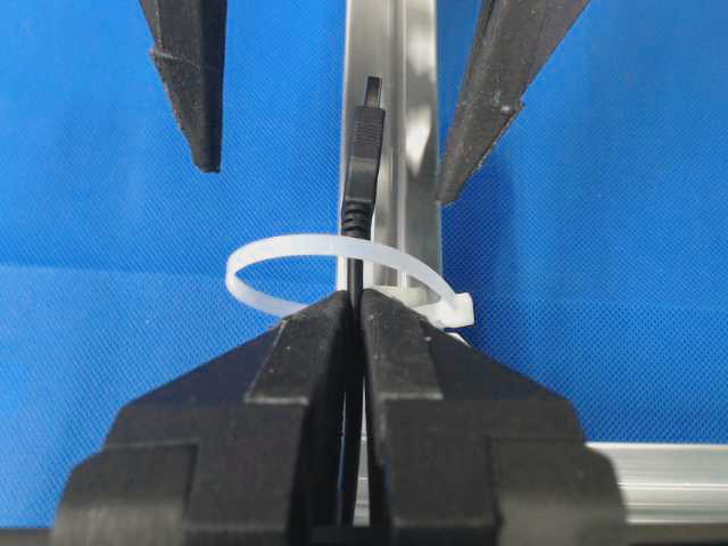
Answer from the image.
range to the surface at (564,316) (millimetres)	230
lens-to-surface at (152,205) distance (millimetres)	247
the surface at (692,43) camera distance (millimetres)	275
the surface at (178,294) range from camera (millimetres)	233
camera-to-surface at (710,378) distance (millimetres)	222
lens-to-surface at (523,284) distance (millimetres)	234
